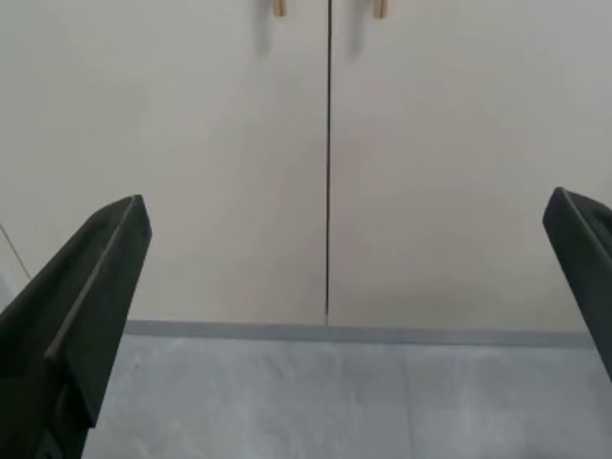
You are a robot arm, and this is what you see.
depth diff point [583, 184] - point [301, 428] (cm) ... -18.2
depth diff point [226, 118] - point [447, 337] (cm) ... -29.0
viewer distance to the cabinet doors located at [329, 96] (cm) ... 48.7
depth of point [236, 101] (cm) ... 49.1
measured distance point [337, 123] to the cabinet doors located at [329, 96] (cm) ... 2.8
